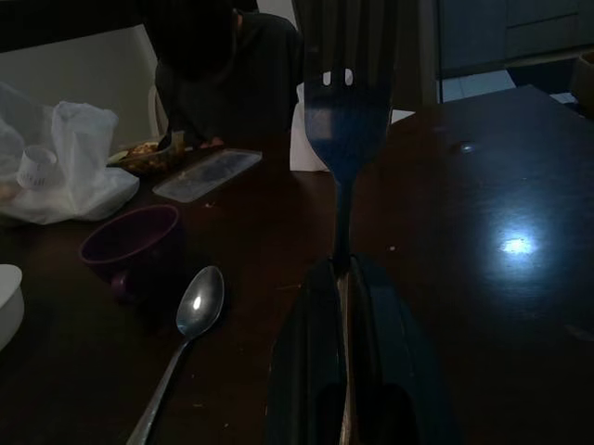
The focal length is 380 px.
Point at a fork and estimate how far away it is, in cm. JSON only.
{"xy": [347, 116], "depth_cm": 10.3}
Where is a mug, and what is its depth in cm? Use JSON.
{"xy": [136, 266], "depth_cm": 31.6}
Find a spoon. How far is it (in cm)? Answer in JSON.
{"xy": [199, 311], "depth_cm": 30.0}
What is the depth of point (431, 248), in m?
0.322
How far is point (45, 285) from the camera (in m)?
0.436
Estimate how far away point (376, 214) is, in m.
0.391
